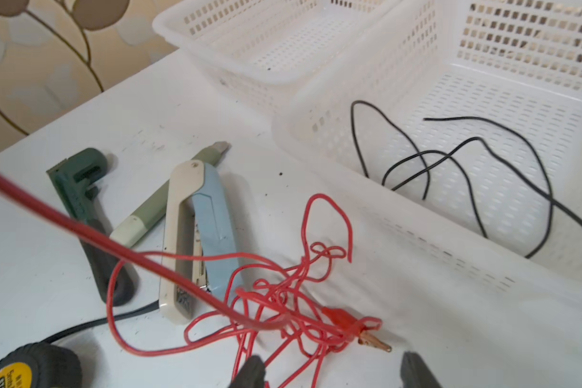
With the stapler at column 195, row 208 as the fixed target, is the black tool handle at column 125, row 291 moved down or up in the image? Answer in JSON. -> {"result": "up"}
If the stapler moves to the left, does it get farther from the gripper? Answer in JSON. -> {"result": true}
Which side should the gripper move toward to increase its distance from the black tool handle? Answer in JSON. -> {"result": "right"}
